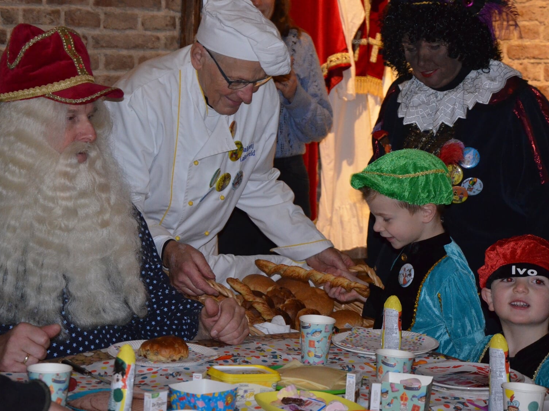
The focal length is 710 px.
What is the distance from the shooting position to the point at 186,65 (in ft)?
9.24

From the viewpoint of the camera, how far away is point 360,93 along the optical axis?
17.3 ft

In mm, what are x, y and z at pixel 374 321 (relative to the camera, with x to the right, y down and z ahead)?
(352, 409, 2482)

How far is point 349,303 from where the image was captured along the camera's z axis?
273 centimetres

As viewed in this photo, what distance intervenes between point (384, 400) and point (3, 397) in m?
0.72

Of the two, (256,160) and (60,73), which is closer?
(60,73)

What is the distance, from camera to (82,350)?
2101 mm

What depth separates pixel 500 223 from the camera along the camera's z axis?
2.90 metres

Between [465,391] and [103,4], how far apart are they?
3.24 meters

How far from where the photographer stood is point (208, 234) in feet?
9.94

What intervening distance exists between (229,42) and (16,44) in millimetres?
776

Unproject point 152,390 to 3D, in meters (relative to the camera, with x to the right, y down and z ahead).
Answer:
(-0.27, 0.41, 1.57)

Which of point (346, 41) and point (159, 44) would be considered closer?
point (159, 44)

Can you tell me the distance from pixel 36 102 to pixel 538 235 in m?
1.96

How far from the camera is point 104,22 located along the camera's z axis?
4.09 metres

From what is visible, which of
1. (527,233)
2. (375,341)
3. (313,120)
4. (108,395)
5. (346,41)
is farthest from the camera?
(346,41)

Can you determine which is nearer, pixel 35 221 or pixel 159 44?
pixel 35 221

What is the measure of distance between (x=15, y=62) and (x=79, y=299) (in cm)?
76

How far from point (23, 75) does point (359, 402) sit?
1420mm

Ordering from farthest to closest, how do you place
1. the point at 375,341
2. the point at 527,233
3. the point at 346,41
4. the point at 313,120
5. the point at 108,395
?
the point at 346,41 → the point at 313,120 → the point at 527,233 → the point at 375,341 → the point at 108,395

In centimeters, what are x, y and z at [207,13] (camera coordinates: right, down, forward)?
(-26, -74, 271)

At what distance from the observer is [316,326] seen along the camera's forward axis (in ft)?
5.90

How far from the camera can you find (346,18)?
504 cm
